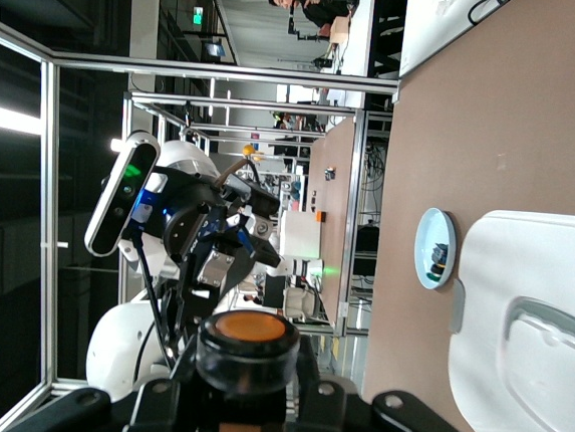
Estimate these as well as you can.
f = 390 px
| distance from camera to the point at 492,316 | 40 centimeters |
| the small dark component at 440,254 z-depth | 85 centimeters |
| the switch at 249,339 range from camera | 13 centimeters |
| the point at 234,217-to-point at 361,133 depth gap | 175 centimeters |
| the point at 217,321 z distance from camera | 14 centimeters |
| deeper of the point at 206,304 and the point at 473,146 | the point at 473,146 |
